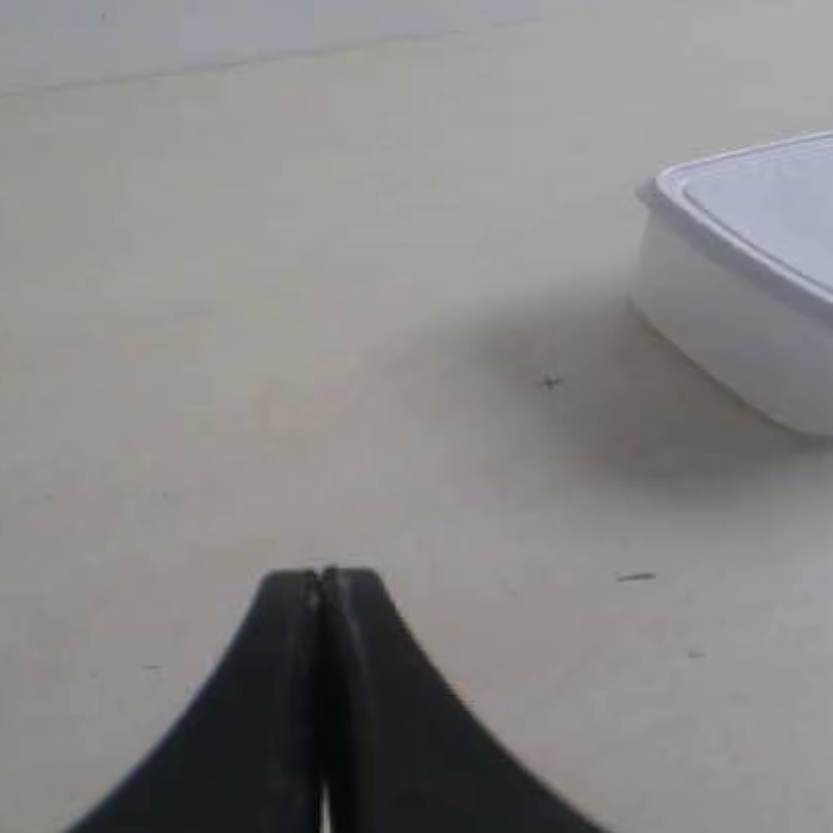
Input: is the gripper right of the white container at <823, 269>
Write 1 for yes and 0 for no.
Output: 0
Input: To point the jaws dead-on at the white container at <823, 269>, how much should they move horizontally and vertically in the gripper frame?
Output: 192 mm to the right and 24 mm down
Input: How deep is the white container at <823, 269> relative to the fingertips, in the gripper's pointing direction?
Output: 271 mm
